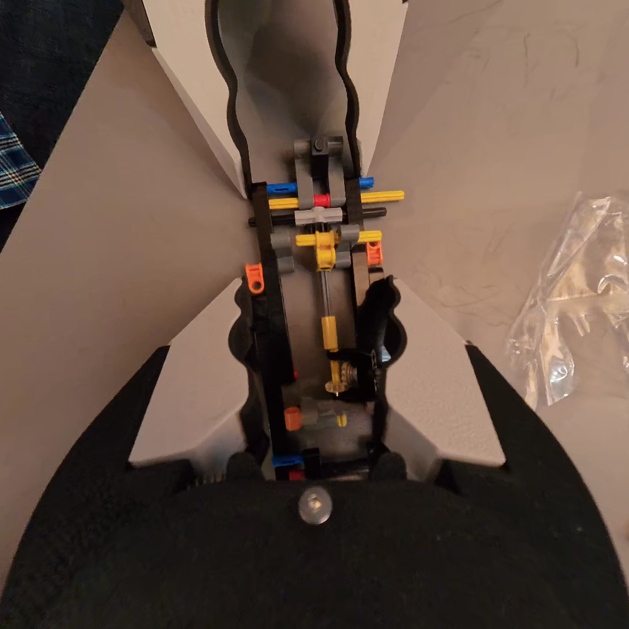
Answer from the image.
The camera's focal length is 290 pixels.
Checking: how far is the tan bevel gear at pixel <336, 387> from my camera right now? Round it. Tell me briefly.

Roughly 14 cm from the viewpoint.

what depth is the yellow sleeve at pixel <329, 332> at
Round it. Tell me briefly.

I'd estimate 14 cm.

How far is the tan bevel gear at pixel <336, 387> away from the yellow sleeve at pixel <329, 332>? Round it. Tell me briefly.

Looks like 3 cm.

How far does the point at <178, 166> lie from the point of view of this shot? Round it. Tell me briefly.

The camera is 15 cm from the point at <178, 166>.

